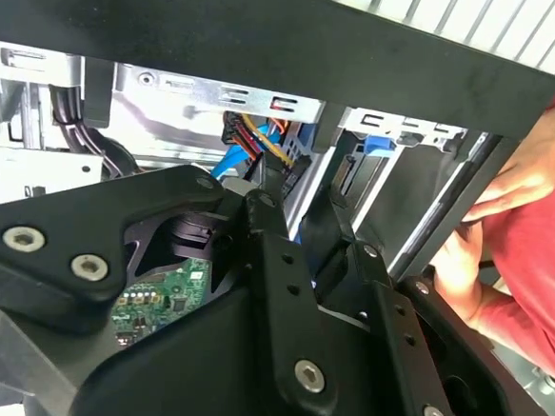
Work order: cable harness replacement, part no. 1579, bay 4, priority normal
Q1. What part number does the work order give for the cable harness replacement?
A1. The work order gives part number 1579.

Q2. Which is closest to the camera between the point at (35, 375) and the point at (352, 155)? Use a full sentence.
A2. Of the point at (35, 375) and the point at (352, 155), the lower depth value goes to the point at (35, 375).

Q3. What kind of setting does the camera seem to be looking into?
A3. It is looking into an open metal case or chassis with cables inside.

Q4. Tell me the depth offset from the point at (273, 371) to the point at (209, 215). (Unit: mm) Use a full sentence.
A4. The depth of the point at (209, 215) exceeds that of the point at (273, 371) by 49 millimeters.

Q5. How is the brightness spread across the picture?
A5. The metal panels behind are brightly lit, while the black gripper in front is quite dark.

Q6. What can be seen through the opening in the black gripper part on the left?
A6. A green circuit board is visible through the opening.

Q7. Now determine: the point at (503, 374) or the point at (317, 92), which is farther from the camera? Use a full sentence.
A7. Depth comparison of the point at (503, 374) and the point at (317, 92): the farther is the point at (317, 92).

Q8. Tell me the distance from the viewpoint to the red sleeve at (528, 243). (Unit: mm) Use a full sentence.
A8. The red sleeve at (528, 243) is at a depth of 675 millimeters.

